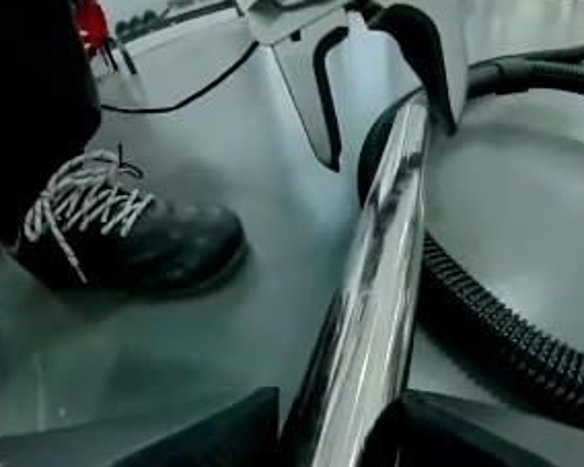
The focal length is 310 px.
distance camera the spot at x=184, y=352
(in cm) 20.9 cm.
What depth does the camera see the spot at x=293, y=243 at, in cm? 26.1 cm.
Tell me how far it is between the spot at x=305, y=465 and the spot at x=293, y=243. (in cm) 19.5 cm.
